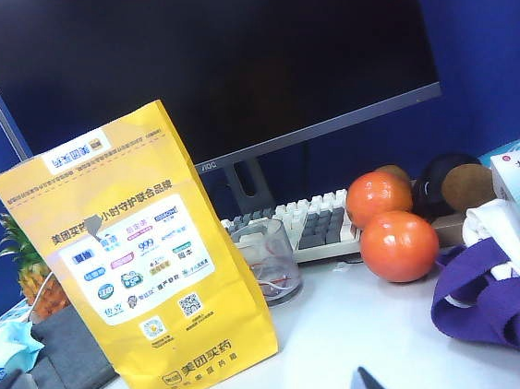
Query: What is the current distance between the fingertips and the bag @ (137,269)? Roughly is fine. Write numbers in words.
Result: Two hundred ninety-seven millimetres
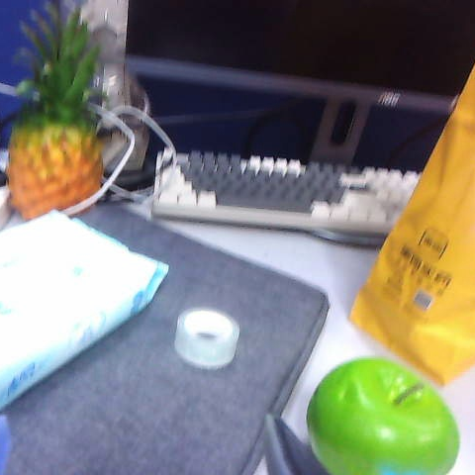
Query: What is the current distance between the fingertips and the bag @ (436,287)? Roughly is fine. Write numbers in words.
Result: Three hundred thirteen millimetres
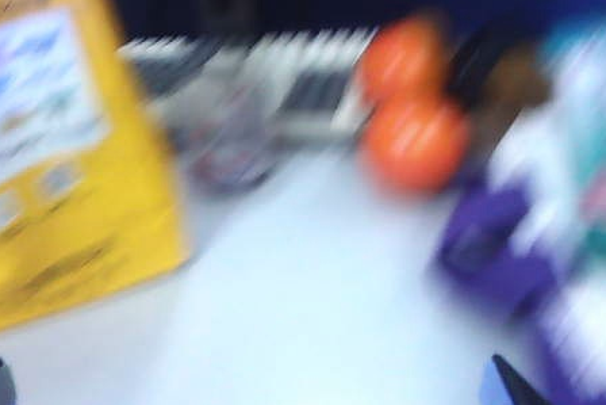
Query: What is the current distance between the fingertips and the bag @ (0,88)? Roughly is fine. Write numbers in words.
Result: Three hundred four millimetres
